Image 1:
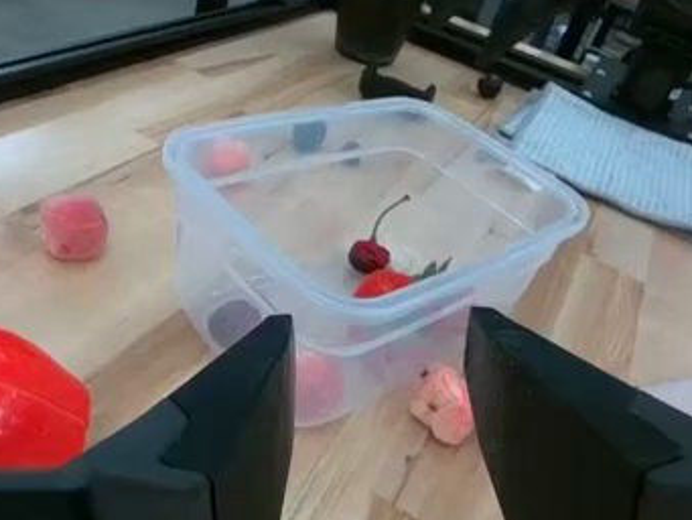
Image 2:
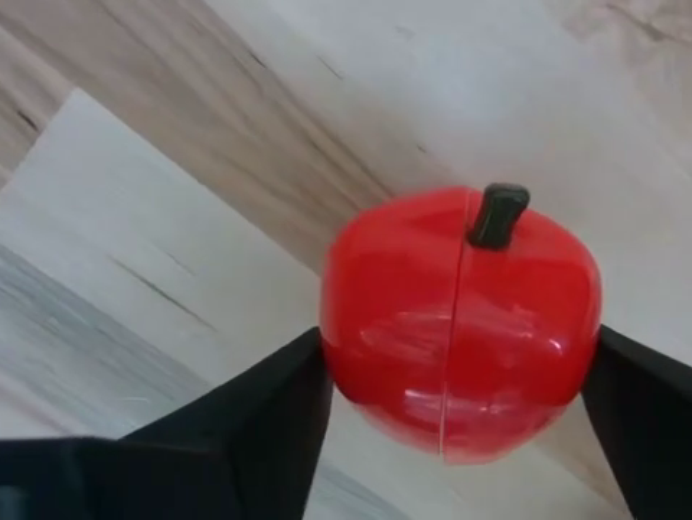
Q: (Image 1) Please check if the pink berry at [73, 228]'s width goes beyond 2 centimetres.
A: Yep
